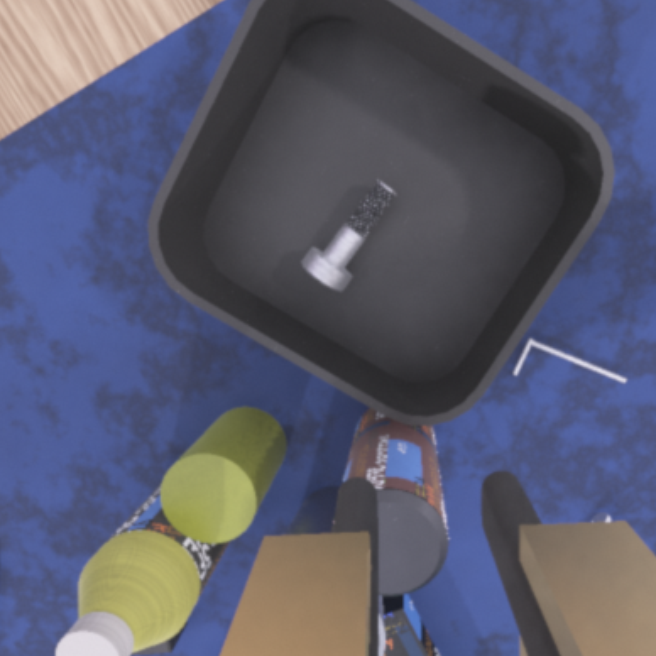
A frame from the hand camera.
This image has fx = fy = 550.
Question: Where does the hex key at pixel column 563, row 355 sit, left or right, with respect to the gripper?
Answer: For the hex key at pixel column 563, row 355, it's right.

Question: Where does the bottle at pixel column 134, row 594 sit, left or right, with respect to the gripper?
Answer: For the bottle at pixel column 134, row 594, it's left.

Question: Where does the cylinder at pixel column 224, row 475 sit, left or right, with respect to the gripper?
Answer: For the cylinder at pixel column 224, row 475, it's left.

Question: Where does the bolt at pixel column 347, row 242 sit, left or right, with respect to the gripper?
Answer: For the bolt at pixel column 347, row 242, it's left.

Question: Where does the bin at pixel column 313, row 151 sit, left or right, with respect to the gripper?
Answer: For the bin at pixel column 313, row 151, it's left.

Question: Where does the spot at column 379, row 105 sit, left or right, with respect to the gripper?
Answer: For the spot at column 379, row 105, it's left.

